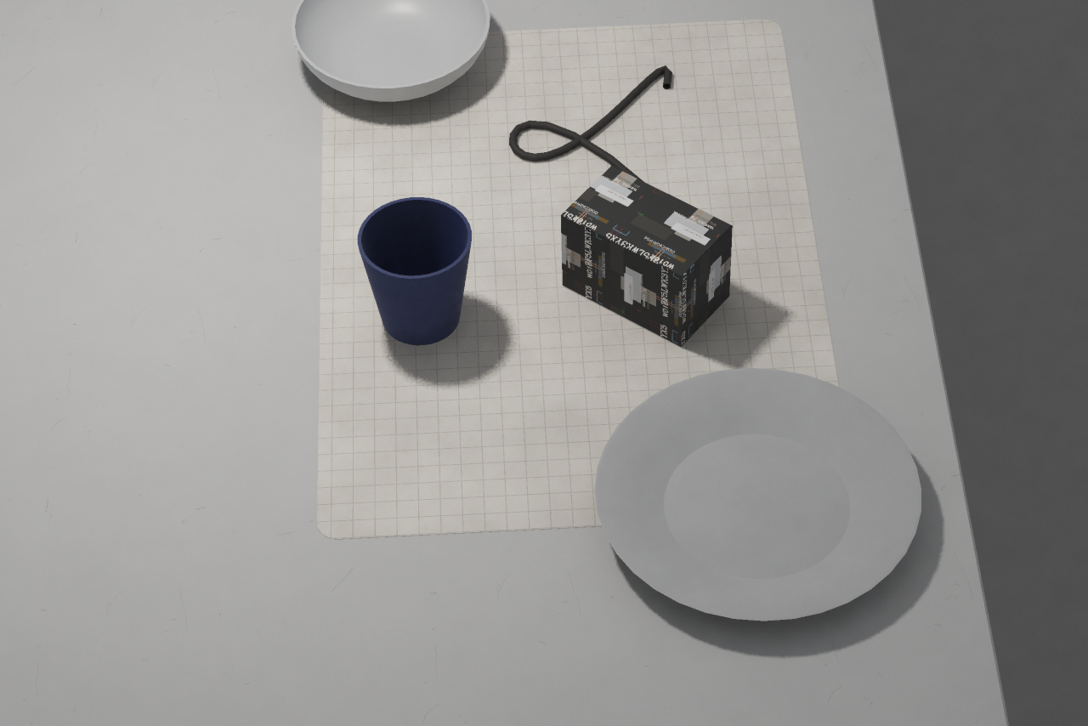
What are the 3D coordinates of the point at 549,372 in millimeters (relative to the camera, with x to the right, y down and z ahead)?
(4, 8, 2065)

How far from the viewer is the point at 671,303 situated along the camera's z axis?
205.2 centimetres

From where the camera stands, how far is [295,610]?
1.918 meters

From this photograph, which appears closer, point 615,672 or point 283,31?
point 615,672

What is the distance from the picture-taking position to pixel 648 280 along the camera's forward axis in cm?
205.1

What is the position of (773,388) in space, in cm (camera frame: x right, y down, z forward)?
(17.4, 1.9, 202.7)

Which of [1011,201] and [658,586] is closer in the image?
[658,586]

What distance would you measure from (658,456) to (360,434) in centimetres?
22.6

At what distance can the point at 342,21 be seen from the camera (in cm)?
232.8

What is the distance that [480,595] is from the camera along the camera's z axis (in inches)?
75.72

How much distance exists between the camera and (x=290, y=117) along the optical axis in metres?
2.266

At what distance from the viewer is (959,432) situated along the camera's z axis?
283.0cm

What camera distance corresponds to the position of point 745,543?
194.4 centimetres

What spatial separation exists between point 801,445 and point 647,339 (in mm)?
160

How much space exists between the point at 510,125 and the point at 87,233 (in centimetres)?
36.3

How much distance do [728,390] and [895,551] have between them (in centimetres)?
19.4

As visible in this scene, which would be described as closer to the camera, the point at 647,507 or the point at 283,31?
the point at 647,507
